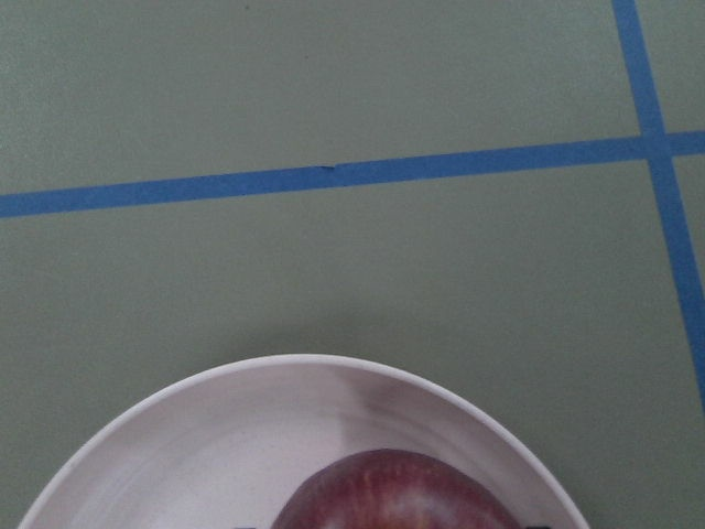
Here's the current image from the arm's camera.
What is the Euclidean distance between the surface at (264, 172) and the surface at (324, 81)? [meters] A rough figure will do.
0.05 meters
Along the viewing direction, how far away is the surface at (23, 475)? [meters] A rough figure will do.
0.19 meters
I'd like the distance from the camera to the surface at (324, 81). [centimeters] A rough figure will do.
22 centimeters
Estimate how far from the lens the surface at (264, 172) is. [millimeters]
211 millimeters
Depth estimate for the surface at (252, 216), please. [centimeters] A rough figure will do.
21 centimeters
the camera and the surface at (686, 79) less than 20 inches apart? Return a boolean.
true
